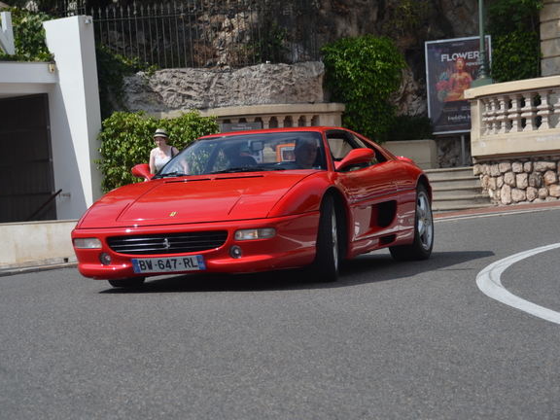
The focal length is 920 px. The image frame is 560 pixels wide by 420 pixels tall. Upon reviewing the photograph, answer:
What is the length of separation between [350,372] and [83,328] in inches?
82.6

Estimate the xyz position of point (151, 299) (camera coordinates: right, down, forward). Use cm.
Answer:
(-95, 67, 679)

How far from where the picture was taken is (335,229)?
7.50m

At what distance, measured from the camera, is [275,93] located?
2095 cm

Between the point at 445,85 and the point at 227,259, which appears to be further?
the point at 445,85

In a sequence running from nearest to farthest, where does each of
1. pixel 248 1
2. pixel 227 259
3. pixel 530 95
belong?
pixel 227 259
pixel 530 95
pixel 248 1

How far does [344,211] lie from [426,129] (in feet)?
61.0

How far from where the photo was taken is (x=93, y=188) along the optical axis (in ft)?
61.4

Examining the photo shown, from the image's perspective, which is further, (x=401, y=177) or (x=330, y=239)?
(x=401, y=177)

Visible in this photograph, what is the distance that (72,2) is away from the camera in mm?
22821

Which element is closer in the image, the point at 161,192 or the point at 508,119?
the point at 161,192

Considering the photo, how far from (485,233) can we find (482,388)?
27.0ft

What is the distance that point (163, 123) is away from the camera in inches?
751

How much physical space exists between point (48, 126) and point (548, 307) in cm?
1518

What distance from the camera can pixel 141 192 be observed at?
25.3 ft

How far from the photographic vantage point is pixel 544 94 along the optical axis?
17711 millimetres

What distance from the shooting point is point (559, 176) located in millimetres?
17855

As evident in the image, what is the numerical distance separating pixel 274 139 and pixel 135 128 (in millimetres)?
11034

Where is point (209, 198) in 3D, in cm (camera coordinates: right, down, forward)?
(-55, -9, 715)

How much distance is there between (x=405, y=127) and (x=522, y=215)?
37.1ft

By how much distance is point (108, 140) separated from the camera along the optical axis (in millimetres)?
18652

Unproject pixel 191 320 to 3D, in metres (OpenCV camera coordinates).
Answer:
(-0.55, 0.68, 5.69)

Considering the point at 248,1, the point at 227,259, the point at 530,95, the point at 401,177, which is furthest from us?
the point at 248,1
